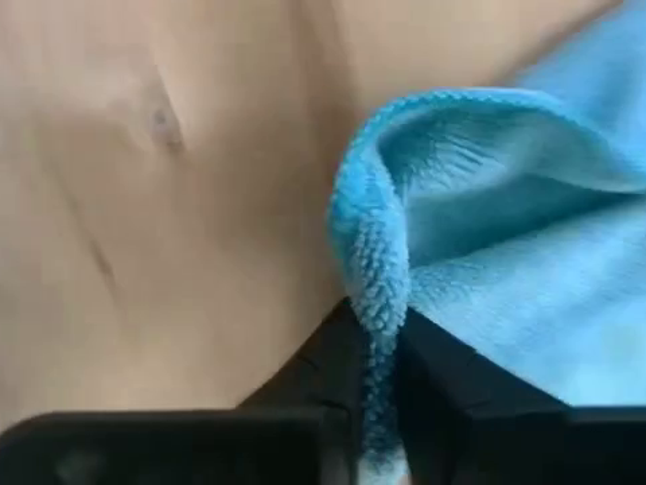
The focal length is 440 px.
Depth check: is point <460, 210> in front of point <7, 128> from the camera's point of view? Answer in JSON. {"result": false}
What is the direct line distance between point <14, 303> and point <102, 310>? [centimetres] Answer in JSON. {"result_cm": 2.2}
What distance is there between point <108, 267> and the towel at pixel <613, 243>? [centimetres] Answer in JSON. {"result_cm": 15.1}
Camera-to-towel at pixel <613, 243> range? [centimetres] Answer in JSON. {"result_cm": 13.2}
What's the length of the vector from point <372, 293> to point <7, 128>? [centimetres] Answer in JSON. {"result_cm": 9.4}
